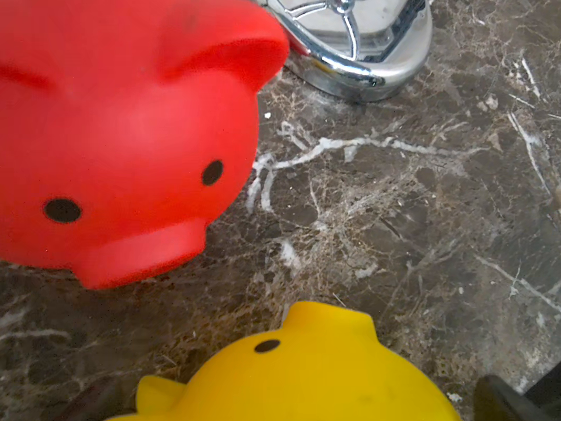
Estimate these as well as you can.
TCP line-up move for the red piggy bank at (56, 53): 47 mm to the left; 80 mm up
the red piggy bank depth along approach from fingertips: 12 mm
